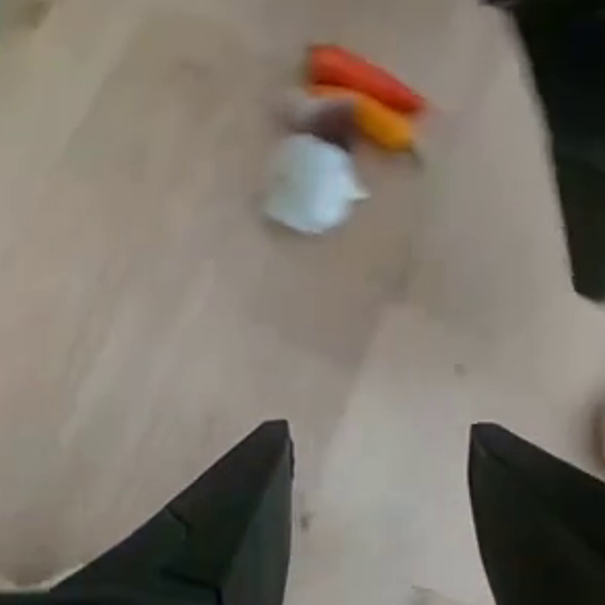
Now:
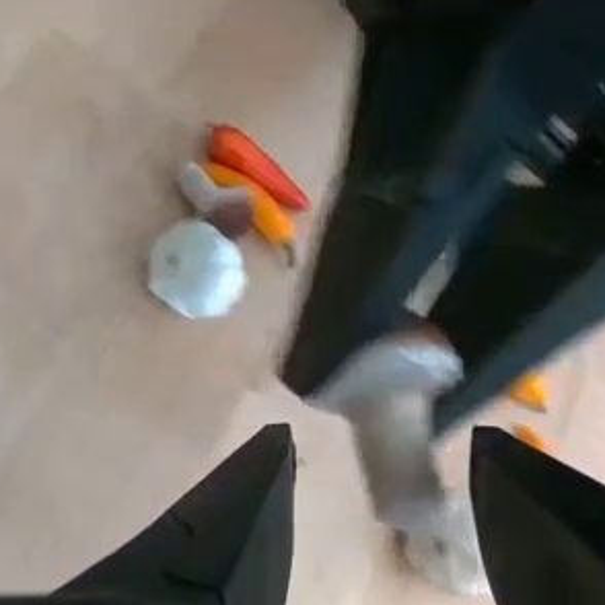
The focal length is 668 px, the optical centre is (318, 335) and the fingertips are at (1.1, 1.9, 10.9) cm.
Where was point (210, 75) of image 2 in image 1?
[306, 11]
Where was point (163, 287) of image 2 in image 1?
[277, 208]
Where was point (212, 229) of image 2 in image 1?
[313, 139]
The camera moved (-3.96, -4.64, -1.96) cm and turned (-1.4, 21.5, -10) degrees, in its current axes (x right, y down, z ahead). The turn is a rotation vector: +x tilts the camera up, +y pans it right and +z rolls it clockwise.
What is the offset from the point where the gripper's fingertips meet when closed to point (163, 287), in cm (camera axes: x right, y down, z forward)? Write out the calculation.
Match in image 1: (277, 208)
Lens distortion: small
With the camera's turn undone = (277, 208) rotated by (1.4, -21.5, 10) degrees = (35, 149)
Parallax in y = 149 - 287 = -138 px
Pixels from centre = 149 - 335 = -186 px
Depth = (focal length * move down - pixels from centre * move ahead) / parallax = (668 * (-4.64) - (-186) * (-1.96)) / (-138) = (-3099.52 - 364.56) / (-138) = -3464.08 / (-138) = 25.1 cm
Right of the camera = (x - centre x) * depth / focal length = (163 - 318) * 25.1 / 668 = -5.8 cm
Down from the camera = (y - centre y) * depth / focal length = (287 - 335) * 25.1 / 668 = -1.8 cm
Offset = (right, down, depth) - fingertips = (-5.8, -1.8, 25.1) - (1.1, 1.9, 10.9) = (-6.9, -3.7, 14.2) cm
Between the fingers? no
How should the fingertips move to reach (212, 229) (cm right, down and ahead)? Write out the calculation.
Match in image 1: (313, 139)
Lens distortion: small
With the camera's turn undone = (313, 139) rotated by (1.4, -21.5, 10) degrees = (89, 86)
Parallax in y = 86 - 229 = -143 px
Pixels from centre = 86 - 335 = -249 px
Depth = (focal length * move down - pixels from centre * move ahead) / parallax = (668 * (-4.64) - (-249) * (-1.96)) / (-143) = (-3099.52 - 488.04) / (-143) = -3587.56 / (-143) = 25.1 cm
Right of the camera = (x - centre x) * depth / focal length = (212 - 318) * 25.1 / 668 = -4.0 cm
Down from the camera = (y - centre y) * depth / focal length = (229 - 335) * 25.1 / 668 = -4.0 cm
Offset = (right, down, depth) - fingertips = (-4.0, -4.0, 25.1) - (1.1, 1.9, 10.9) = (-5.1, -5.9, 14.2) cm
Between the fingers? no
